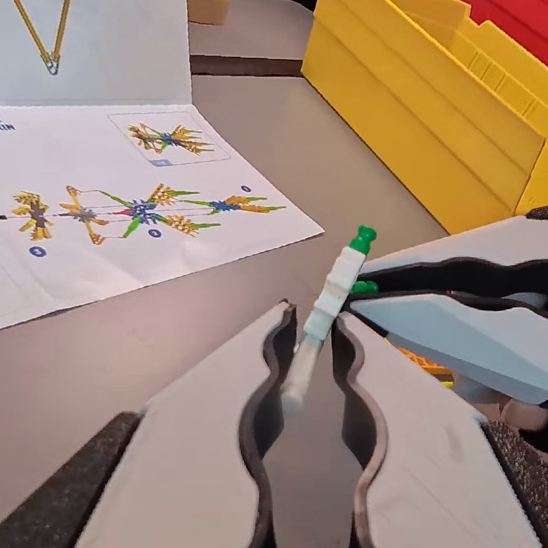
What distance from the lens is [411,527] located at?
0.225 ft

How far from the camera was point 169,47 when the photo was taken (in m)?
0.400

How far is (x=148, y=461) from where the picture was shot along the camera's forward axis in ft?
0.276

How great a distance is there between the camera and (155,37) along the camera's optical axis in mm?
390

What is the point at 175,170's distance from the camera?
1.166 ft

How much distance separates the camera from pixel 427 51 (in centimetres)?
43.3

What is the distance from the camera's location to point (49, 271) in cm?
25.3

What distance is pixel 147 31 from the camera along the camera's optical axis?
15.13 inches

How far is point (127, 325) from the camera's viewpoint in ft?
0.802

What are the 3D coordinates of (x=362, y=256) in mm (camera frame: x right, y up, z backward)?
(26, 3, -152)
